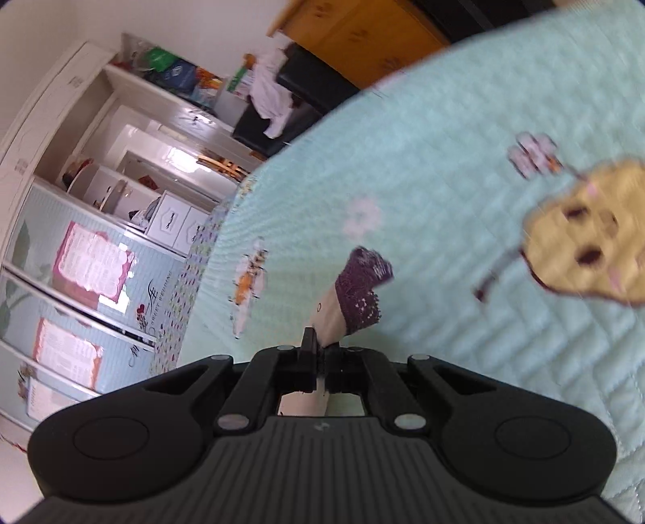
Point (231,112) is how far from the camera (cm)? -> Around 216.0 cm.
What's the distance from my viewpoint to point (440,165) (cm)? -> It's 18.2 cm away.
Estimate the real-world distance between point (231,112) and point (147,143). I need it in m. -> Roughly 2.537 m.
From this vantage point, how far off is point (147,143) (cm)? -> Estimated at 372.6 cm.
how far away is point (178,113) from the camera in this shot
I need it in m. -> I'd estimate 2.210 m.
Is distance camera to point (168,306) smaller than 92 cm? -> No.
